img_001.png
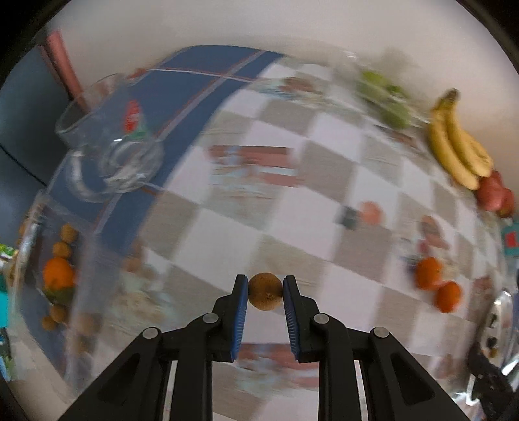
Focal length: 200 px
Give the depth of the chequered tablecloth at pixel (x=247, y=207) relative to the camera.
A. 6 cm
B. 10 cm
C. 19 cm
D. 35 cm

C

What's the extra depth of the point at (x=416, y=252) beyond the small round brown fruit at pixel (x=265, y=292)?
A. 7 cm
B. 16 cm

A

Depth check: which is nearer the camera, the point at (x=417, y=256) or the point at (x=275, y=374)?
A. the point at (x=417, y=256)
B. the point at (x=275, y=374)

B

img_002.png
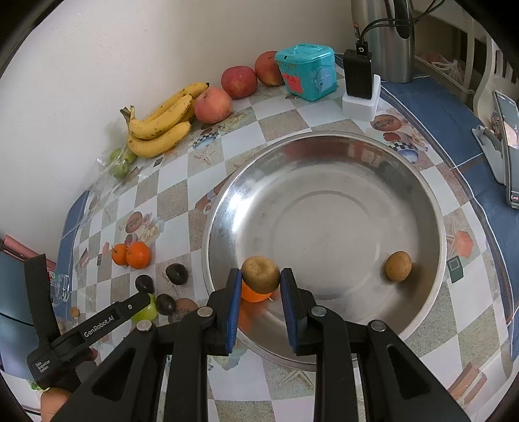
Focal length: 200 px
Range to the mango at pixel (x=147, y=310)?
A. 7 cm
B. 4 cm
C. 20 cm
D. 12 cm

C

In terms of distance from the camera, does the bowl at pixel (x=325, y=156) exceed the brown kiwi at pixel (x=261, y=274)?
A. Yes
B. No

A

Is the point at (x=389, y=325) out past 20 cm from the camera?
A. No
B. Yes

A

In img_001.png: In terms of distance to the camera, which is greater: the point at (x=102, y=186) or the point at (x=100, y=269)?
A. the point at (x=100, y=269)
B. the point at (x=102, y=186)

B

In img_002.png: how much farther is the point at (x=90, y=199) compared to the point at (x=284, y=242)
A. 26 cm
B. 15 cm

A

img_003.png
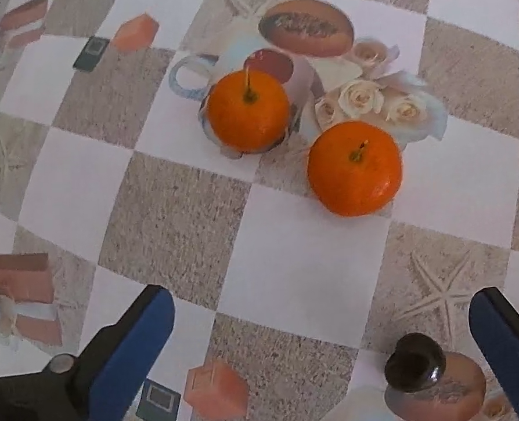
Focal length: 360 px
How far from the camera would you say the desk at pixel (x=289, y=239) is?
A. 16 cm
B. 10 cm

A

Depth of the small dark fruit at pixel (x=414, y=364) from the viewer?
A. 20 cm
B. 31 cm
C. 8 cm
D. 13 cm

D

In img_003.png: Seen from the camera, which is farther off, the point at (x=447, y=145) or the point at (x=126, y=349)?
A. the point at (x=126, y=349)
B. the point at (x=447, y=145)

B

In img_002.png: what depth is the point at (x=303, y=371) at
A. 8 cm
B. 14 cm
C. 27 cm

B

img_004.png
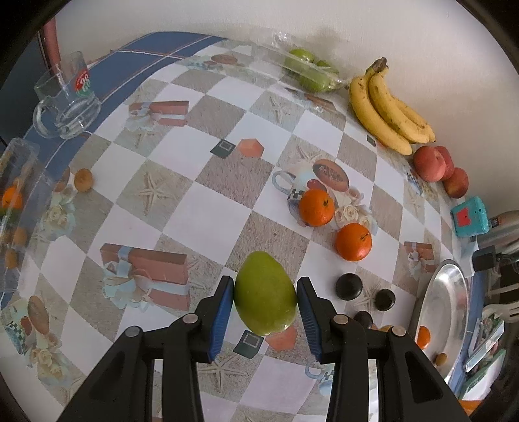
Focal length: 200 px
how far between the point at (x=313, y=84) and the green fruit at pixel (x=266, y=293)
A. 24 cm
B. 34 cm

B

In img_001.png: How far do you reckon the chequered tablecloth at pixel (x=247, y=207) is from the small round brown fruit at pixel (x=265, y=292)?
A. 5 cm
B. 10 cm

B

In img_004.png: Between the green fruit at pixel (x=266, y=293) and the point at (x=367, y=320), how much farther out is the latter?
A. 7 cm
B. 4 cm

A

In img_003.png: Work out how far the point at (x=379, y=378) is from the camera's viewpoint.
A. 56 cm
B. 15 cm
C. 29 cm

B

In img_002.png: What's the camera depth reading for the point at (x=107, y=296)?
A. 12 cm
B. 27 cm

B

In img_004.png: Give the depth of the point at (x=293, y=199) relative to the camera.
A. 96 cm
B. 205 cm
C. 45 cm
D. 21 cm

D

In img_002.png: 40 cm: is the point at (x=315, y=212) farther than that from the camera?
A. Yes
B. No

B

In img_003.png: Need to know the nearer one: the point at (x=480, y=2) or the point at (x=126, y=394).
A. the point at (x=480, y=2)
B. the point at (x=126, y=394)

B

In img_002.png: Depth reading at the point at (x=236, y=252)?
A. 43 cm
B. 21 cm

B

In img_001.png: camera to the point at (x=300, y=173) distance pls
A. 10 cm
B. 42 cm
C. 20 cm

C

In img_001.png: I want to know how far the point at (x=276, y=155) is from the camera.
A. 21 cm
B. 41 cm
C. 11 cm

A

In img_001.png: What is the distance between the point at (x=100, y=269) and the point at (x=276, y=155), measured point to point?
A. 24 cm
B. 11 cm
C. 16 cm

A

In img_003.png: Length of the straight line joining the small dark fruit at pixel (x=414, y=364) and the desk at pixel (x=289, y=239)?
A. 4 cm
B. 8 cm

B

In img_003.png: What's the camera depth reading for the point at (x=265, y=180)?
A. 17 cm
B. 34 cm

A

